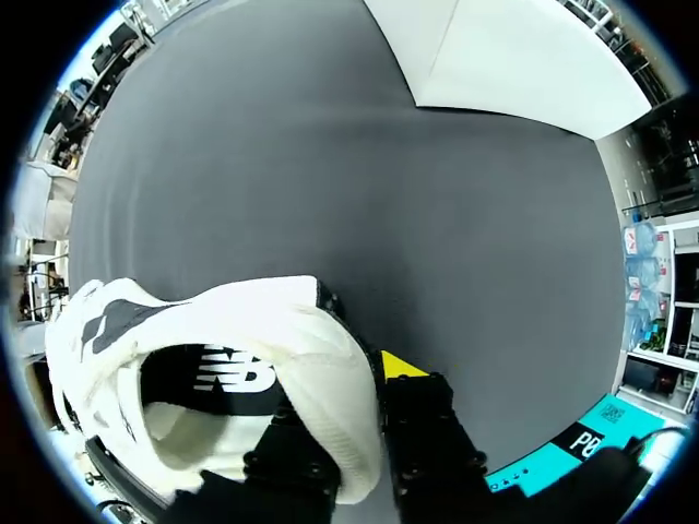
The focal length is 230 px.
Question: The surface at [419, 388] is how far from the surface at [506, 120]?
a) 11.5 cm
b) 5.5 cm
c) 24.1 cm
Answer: c) 24.1 cm

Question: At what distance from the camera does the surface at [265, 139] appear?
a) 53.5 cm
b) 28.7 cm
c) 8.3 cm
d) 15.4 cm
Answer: d) 15.4 cm

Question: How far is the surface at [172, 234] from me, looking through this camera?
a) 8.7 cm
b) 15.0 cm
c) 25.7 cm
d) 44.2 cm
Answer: b) 15.0 cm

